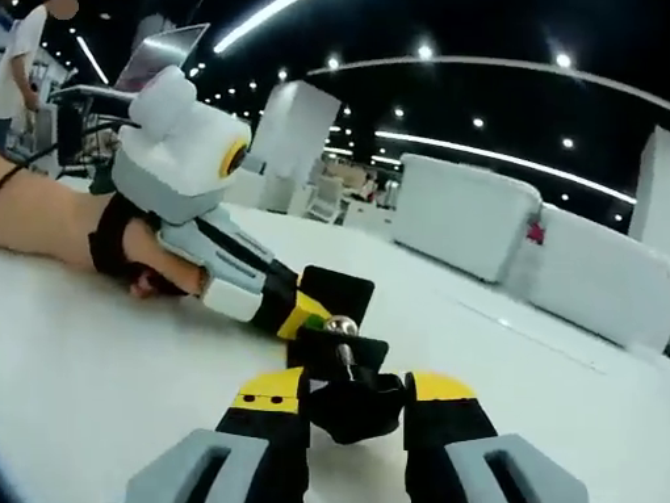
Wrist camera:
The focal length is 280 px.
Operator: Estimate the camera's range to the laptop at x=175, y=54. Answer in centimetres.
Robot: 49 cm or so.
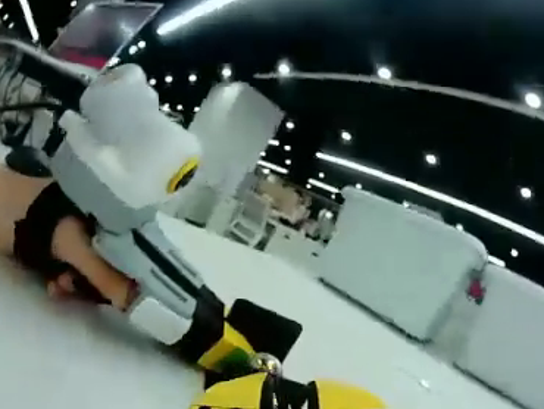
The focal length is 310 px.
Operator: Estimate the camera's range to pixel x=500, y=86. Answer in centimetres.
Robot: 217 cm or so.
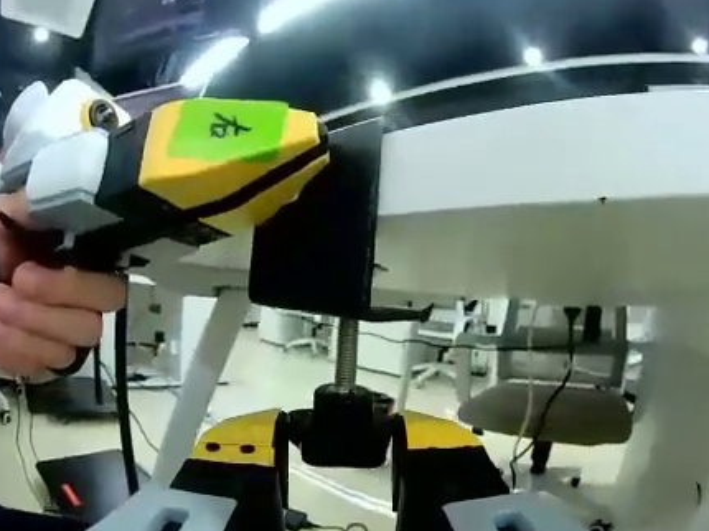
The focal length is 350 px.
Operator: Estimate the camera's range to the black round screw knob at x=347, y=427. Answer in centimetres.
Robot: 10 cm or so.
